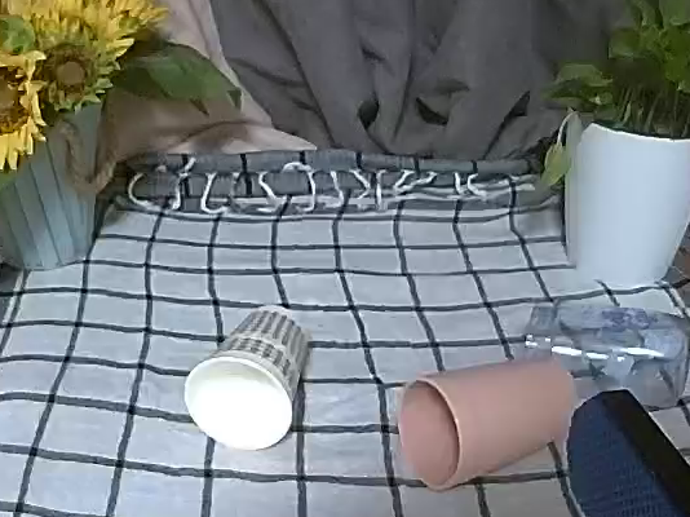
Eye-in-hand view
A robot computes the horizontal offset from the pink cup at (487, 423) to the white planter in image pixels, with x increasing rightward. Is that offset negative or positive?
positive
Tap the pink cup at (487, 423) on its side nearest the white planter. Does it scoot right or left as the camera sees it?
left
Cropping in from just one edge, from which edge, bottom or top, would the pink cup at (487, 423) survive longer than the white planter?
top
